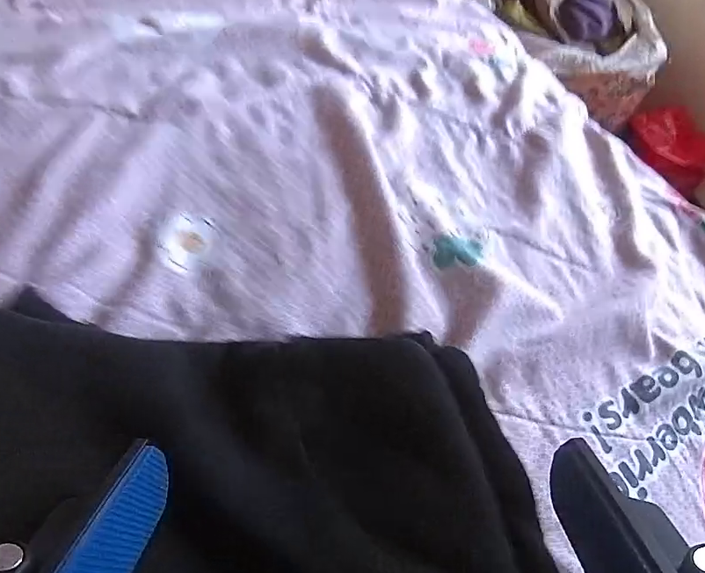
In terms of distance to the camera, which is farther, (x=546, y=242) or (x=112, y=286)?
(x=546, y=242)

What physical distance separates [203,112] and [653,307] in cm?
30.3

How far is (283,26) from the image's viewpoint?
0.39m

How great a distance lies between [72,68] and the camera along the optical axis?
0.30m

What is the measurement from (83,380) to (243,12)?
0.34m

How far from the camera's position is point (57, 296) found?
200mm

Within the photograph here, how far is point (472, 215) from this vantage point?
0.31 metres

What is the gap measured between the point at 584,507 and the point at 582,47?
1.35 m

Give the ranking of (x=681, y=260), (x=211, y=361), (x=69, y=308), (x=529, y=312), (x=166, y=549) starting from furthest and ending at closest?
1. (x=681, y=260)
2. (x=529, y=312)
3. (x=69, y=308)
4. (x=211, y=361)
5. (x=166, y=549)

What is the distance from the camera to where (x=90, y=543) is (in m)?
0.08

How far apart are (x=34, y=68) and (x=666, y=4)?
5.536ft

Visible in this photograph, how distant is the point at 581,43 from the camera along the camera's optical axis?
1.16m

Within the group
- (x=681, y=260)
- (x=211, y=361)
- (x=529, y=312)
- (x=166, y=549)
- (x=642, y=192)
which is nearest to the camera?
(x=166, y=549)

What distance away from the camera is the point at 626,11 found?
1.19 m

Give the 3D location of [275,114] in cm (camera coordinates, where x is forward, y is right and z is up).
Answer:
(31.6, -4.7, 10.5)

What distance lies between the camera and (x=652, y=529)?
75 millimetres

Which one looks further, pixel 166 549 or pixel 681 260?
pixel 681 260

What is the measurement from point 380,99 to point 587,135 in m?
0.20

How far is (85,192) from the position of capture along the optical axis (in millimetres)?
236

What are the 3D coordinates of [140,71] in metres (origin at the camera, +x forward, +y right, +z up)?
(0.311, -0.136, 0.139)

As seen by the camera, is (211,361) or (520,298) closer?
(211,361)

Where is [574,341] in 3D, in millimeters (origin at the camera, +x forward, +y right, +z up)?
(269, 118, -28)

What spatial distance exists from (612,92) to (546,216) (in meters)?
1.10
